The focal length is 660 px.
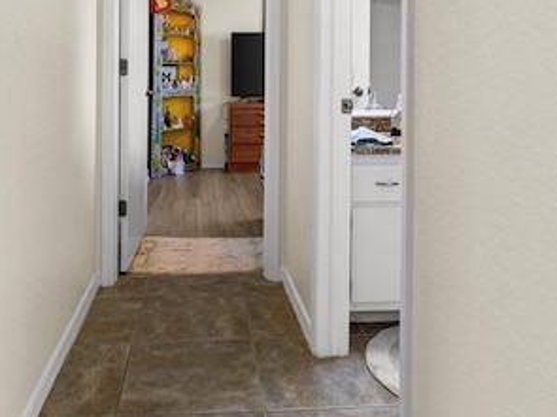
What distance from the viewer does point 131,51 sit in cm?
341

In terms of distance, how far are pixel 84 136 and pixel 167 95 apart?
5093mm

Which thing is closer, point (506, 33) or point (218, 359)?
point (506, 33)

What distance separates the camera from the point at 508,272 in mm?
922

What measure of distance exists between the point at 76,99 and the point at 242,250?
1.71 m

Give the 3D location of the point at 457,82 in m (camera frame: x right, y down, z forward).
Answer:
(0.29, -0.21, 1.08)

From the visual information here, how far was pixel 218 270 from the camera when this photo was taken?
3.60 m

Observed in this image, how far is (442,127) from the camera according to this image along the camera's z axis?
45.5 inches

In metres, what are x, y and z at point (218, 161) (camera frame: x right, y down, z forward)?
(-0.78, -0.61, 8.31)

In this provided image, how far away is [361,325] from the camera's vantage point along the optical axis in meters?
2.84

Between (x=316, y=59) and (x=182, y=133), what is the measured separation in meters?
5.86

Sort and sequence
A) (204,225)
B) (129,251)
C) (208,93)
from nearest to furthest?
1. (129,251)
2. (204,225)
3. (208,93)

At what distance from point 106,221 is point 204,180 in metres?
3.99

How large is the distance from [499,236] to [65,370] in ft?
5.85

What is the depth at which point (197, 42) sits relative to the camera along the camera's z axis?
787 cm

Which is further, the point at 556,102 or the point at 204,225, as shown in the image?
the point at 204,225

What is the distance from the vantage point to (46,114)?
2.08 m

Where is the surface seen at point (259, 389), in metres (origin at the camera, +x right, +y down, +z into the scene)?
(-0.07, 0.59, 2.20)

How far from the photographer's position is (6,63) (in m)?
1.57

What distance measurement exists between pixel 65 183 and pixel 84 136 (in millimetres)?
499

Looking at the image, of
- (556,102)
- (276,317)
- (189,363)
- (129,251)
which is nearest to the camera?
(556,102)

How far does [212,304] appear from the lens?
304 cm

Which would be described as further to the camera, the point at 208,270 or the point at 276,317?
the point at 208,270
